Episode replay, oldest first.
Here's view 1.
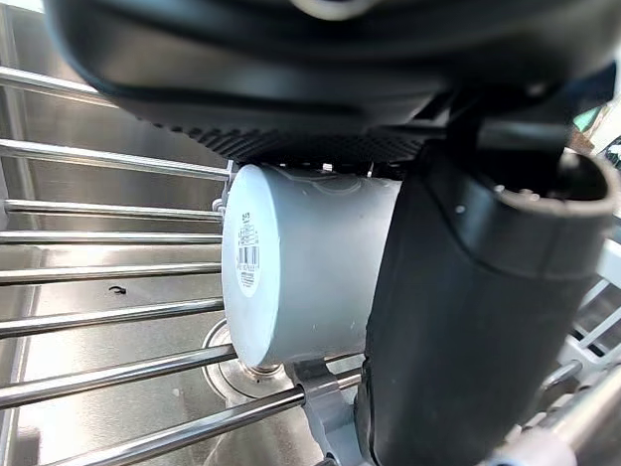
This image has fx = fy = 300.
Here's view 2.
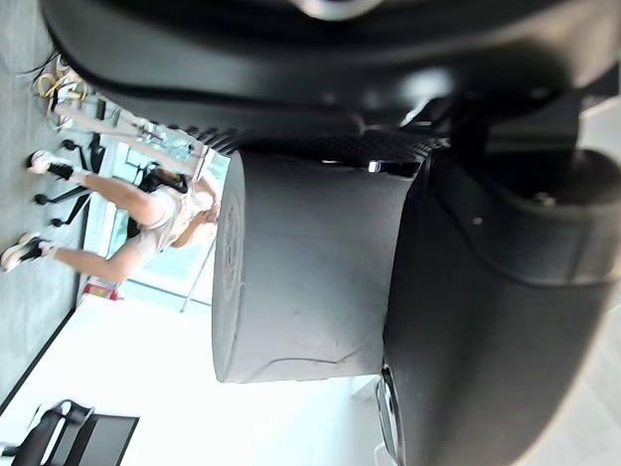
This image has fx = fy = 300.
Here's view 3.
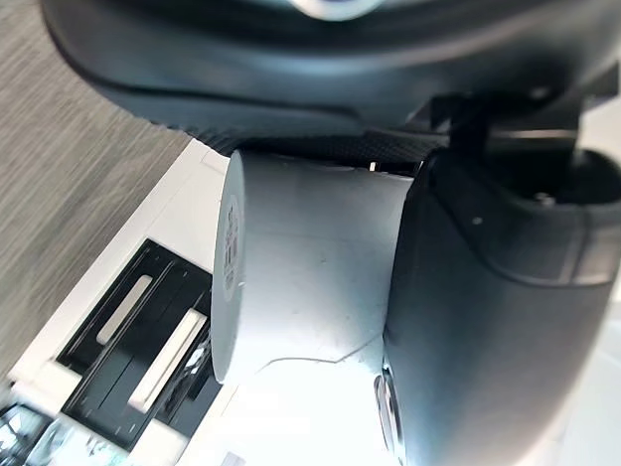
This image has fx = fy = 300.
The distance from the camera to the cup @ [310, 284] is 3 in.
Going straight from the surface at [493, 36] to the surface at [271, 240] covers 2 in.
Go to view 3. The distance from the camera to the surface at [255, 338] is 3 in.
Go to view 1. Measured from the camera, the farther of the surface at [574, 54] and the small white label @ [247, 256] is the small white label @ [247, 256].
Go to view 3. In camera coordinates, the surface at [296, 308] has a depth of 3 in.
